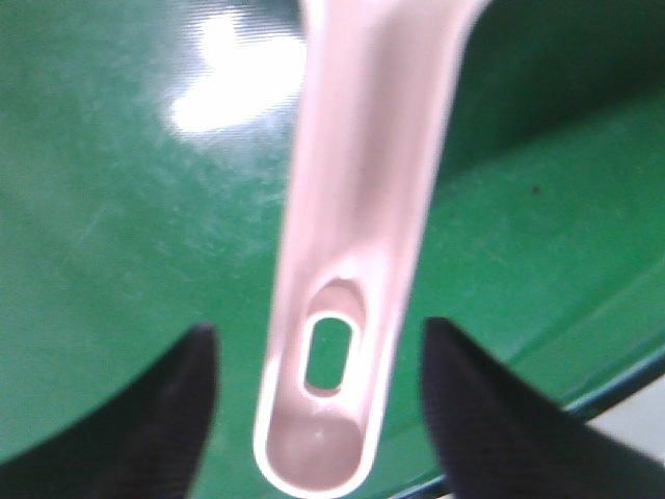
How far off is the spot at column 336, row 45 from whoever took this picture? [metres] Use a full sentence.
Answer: The estimated depth of the spot at column 336, row 45 from the camera is 0.124 m.
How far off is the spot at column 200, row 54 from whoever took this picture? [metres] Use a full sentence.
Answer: Looking through the camera, the spot at column 200, row 54 is about 0.174 m away.
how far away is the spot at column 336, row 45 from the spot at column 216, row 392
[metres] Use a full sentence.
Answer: Measured point to point, the spot at column 216, row 392 and the spot at column 336, row 45 are 0.084 m apart.
